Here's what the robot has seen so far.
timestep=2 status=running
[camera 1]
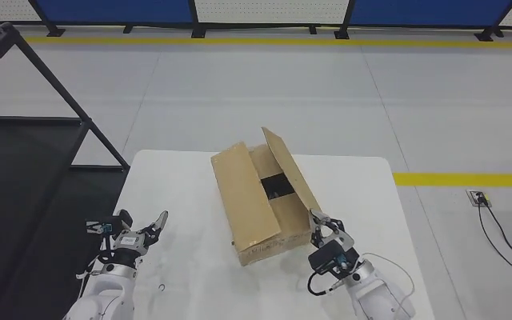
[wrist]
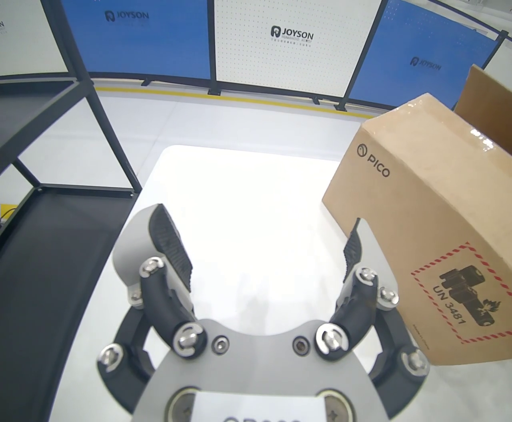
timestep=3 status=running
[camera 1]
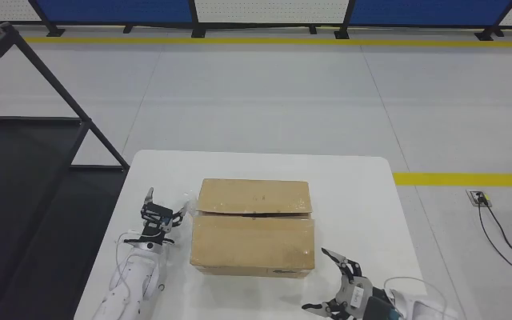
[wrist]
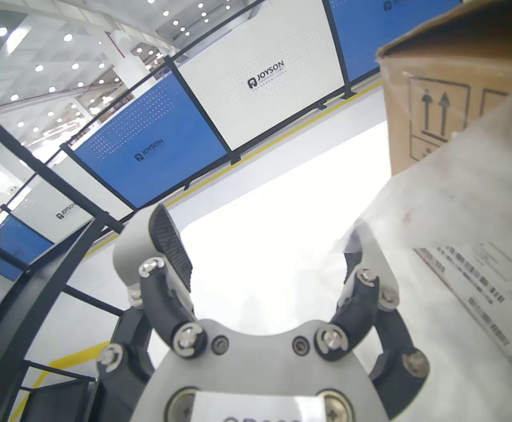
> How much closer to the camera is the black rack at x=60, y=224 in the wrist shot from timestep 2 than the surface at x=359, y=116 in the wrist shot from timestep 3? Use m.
1.086 metres
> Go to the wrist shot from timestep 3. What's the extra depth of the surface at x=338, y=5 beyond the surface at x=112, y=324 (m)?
0.306 metres
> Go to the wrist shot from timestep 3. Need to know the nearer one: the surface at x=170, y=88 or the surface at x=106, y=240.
the surface at x=170, y=88
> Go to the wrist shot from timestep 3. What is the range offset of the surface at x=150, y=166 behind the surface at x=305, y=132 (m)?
0.359 metres
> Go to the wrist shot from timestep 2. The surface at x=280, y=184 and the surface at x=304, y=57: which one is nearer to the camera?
the surface at x=280, y=184
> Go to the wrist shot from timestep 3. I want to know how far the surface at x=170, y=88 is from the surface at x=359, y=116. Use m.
1.796 metres
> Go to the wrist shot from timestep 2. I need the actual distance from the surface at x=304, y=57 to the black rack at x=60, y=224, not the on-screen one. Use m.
2.302 metres
